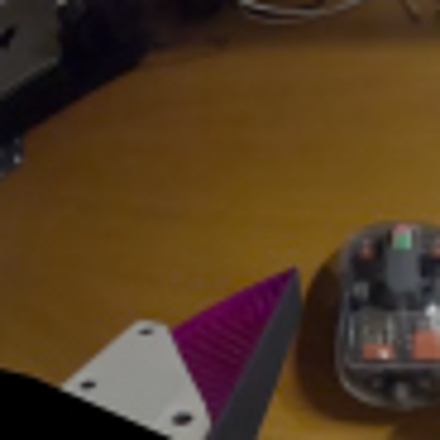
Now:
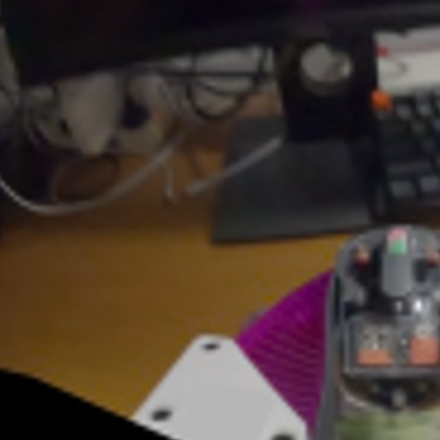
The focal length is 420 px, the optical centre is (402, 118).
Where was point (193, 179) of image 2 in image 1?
[439, 2]
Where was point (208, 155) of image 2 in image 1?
out of view
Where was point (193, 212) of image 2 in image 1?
out of view
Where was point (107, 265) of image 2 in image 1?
[352, 69]
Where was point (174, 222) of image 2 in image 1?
[433, 34]
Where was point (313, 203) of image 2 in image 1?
out of view
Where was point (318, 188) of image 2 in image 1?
out of view
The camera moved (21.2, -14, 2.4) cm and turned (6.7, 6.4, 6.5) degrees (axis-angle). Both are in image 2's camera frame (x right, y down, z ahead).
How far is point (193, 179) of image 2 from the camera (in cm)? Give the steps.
In image 1: (439, 2)
Lens distortion: too large to triangulate
Depth by eye ≈ 42.7 cm
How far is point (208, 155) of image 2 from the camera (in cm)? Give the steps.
In image 1: out of view, so can't triangulate
Depth by eye ≈ 46.0 cm
